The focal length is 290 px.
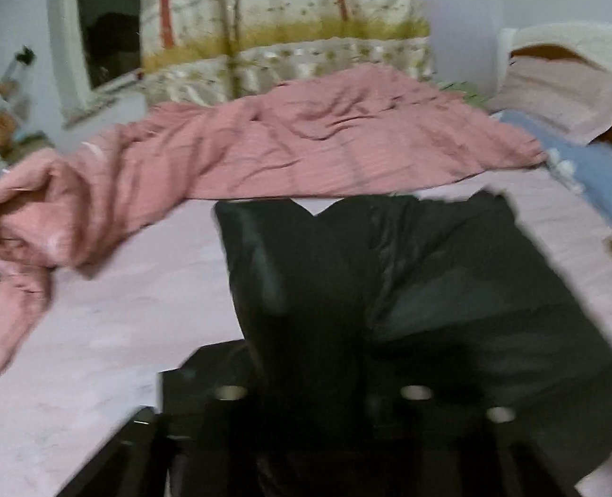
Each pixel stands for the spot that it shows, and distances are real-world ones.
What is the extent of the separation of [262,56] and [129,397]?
3.701 ft

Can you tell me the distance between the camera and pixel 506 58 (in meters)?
0.892

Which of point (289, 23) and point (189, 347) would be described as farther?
point (289, 23)

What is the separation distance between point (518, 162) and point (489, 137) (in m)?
0.095

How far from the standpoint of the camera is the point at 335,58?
3.055 ft

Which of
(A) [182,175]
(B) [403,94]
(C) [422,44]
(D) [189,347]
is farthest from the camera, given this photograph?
(C) [422,44]

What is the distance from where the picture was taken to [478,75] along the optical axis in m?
1.044

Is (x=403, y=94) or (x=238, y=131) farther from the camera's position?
(x=403, y=94)

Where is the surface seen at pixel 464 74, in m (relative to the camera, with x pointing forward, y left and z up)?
(1.046, -0.739, 0.841)

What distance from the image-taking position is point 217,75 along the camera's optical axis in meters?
0.918

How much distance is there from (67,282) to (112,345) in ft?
0.823

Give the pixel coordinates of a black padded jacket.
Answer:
(460,288)

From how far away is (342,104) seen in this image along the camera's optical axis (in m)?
0.646

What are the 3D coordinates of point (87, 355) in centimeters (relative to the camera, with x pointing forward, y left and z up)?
(27.7, 28.3, -13.3)

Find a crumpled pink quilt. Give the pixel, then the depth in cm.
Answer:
(294, 147), 56.9 cm

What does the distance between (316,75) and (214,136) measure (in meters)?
0.611

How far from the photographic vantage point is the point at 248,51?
91.4 cm

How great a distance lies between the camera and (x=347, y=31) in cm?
90.5

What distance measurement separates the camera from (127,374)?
255mm
